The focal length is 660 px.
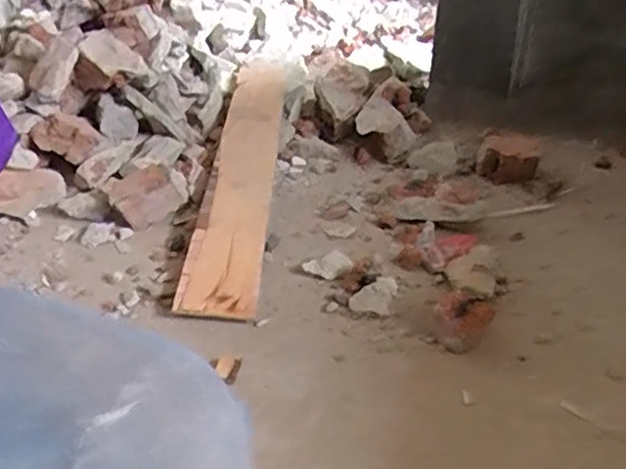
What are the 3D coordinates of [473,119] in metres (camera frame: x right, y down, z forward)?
(0.305, -0.218, 1.252)

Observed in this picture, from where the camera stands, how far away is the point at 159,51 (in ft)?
3.99

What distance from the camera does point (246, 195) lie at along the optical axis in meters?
1.02

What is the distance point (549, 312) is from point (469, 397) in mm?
209

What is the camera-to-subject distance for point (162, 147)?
112.7 cm

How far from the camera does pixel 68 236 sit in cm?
96.2

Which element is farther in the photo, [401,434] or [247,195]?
[247,195]

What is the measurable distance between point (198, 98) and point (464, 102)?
1.635 feet

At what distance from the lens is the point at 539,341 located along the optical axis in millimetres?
817

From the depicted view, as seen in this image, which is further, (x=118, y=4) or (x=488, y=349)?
(x=118, y=4)

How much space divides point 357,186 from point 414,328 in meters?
0.35

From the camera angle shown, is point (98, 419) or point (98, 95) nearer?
point (98, 419)

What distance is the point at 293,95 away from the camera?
1.29 m

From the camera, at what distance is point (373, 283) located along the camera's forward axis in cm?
83.3

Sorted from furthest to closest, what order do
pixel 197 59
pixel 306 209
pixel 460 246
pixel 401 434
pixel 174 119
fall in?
pixel 197 59 → pixel 174 119 → pixel 306 209 → pixel 460 246 → pixel 401 434

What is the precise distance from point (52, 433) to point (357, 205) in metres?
0.83

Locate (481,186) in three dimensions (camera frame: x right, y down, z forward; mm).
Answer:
(300, -86, 1174)

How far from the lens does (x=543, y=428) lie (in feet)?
2.25

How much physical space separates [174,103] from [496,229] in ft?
1.97

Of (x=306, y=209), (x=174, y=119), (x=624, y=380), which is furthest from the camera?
(x=174, y=119)

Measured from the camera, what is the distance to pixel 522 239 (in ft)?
3.29

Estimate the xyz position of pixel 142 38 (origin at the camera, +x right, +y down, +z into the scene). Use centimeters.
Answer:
(-29.9, -34.4, 115.8)

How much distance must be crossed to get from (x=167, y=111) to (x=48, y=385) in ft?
3.08
